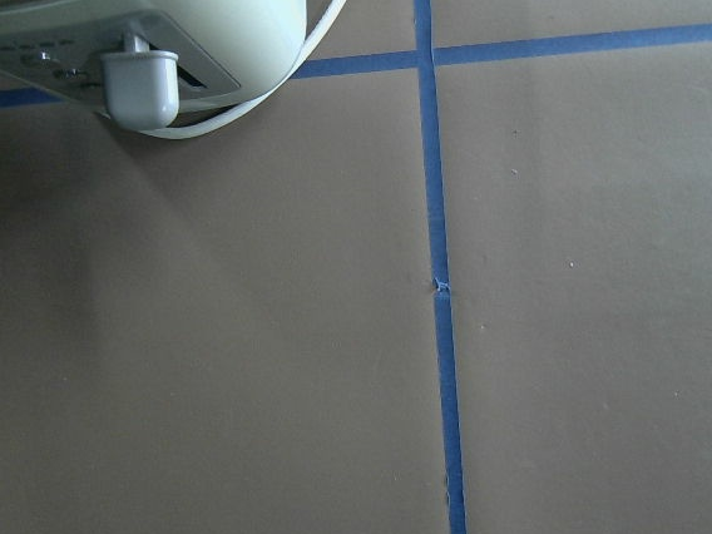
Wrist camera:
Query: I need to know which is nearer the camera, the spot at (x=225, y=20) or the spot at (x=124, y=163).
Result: The closer one is the spot at (x=225, y=20).
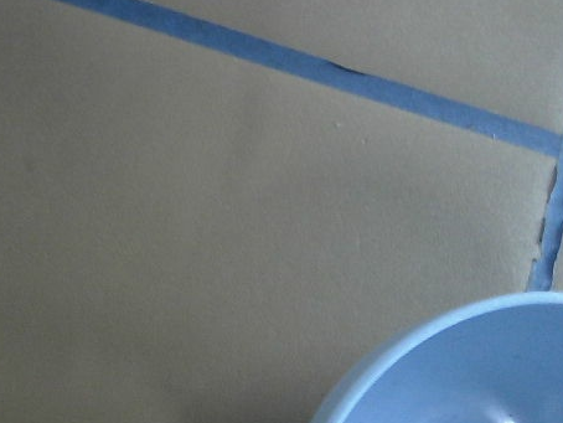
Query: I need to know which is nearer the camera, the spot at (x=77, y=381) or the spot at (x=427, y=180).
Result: The closer one is the spot at (x=77, y=381).
